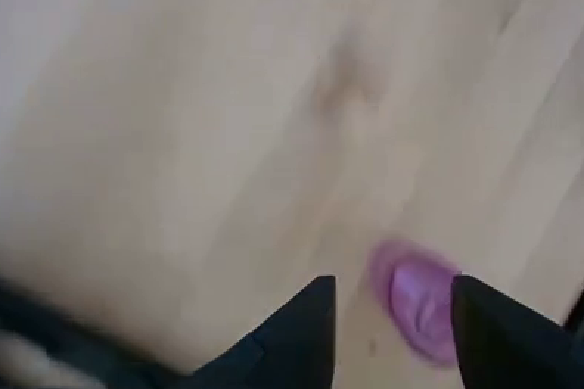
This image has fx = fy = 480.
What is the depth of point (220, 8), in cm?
30.1
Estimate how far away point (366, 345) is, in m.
0.332
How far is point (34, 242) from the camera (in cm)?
30.1
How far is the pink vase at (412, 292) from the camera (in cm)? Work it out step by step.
Real size ≈ 7.4 cm
Edges: (411, 347), (413, 243)
Size in pixels = √((413 − 411)² + (347 − 243)²) = 104 px
Depth = focal length × real size ÷ size in pixels = 480 × 7.4 ÷ 104 = 34.2 cm
